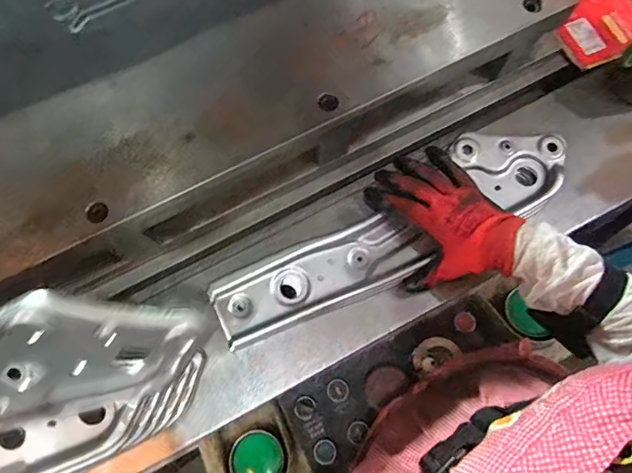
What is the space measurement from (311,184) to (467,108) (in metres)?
0.22

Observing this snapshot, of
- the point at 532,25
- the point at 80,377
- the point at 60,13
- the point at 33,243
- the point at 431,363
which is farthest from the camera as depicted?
the point at 431,363

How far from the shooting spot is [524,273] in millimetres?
453

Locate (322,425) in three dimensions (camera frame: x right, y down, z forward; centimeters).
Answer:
(0.9, 25.3, 62.2)

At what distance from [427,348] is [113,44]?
52.3cm

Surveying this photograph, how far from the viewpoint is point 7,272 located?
43.4cm

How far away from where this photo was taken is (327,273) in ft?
1.70

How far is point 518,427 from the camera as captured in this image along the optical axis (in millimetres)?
288

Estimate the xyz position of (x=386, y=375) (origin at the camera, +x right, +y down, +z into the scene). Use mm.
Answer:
(95, 188, 628)

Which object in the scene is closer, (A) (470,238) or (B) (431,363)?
(A) (470,238)

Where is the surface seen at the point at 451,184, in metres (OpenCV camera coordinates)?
(0.149, -0.058, 0.511)

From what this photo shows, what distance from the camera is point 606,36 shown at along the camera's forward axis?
63.2 centimetres

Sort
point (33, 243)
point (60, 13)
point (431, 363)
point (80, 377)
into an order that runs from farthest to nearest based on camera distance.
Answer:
point (431, 363) > point (33, 243) > point (60, 13) > point (80, 377)

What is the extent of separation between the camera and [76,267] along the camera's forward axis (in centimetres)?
48.6

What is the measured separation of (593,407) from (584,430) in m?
0.02

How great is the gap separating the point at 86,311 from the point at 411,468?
0.31 metres

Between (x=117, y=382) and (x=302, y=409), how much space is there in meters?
0.31

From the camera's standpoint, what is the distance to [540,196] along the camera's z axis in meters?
0.53

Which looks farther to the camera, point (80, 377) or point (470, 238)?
point (470, 238)

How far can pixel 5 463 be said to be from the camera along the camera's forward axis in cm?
42.6

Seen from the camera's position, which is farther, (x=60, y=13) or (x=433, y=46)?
(x=433, y=46)

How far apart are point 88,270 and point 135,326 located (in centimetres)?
20.5

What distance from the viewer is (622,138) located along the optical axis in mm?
597
